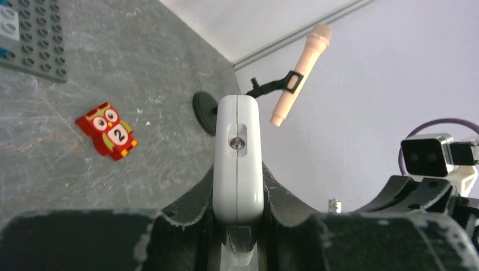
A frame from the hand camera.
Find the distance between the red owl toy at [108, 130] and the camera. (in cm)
Around 30.9 centimetres.
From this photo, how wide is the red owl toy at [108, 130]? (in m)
About 0.048 metres.
